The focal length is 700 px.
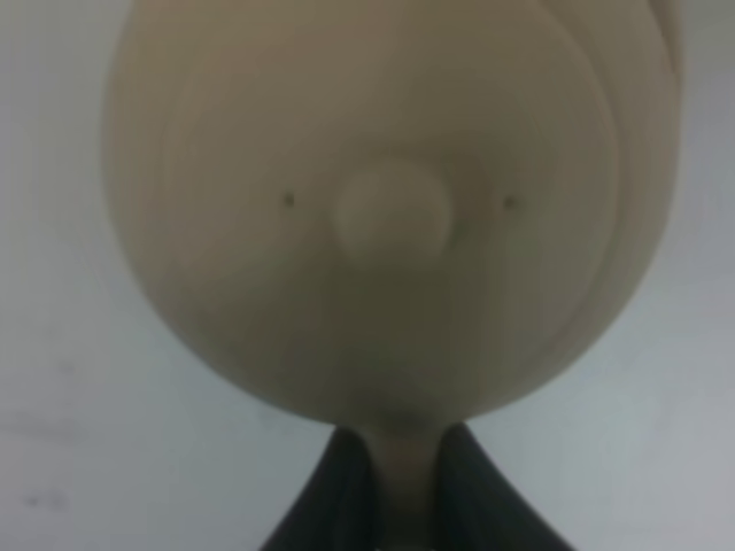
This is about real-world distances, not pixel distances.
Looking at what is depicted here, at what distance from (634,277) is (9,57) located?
0.147 m

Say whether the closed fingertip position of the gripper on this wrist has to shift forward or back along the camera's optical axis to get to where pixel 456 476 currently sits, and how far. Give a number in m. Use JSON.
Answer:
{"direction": "back", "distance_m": 0.024}

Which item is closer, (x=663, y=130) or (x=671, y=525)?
(x=663, y=130)

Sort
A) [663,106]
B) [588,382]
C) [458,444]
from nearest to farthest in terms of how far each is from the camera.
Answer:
[458,444], [663,106], [588,382]

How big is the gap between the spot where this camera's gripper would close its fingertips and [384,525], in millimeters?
15

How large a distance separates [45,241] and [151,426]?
0.054 m

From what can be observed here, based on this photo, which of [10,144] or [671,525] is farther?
[671,525]

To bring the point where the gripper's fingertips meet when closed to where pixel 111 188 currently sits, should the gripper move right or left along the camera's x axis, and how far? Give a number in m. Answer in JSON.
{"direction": "left", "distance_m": 0.060}

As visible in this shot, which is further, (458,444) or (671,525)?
(671,525)

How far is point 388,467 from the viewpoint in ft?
0.349

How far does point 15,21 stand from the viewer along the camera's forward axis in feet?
0.491

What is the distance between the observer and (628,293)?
0.165 metres

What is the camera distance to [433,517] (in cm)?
10.8

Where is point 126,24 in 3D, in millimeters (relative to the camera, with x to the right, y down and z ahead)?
(-51, -52, 147)

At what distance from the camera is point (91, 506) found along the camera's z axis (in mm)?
193

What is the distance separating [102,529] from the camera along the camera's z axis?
19.6cm

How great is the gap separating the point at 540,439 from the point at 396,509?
0.088 metres

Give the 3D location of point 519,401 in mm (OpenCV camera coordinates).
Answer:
(38, 32, 180)

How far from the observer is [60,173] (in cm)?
16.1

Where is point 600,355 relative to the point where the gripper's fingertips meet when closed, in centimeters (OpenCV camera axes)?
(5.5, -1.0, 5.5)

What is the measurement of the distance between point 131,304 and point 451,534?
10.6cm

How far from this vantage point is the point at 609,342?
0.174m

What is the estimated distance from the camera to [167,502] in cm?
19.2

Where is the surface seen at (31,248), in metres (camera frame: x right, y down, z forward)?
(-0.080, -0.007, 0.167)

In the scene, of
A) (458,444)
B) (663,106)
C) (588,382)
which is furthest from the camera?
(588,382)

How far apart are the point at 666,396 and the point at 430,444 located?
0.097 m

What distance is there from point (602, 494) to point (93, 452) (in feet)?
0.447
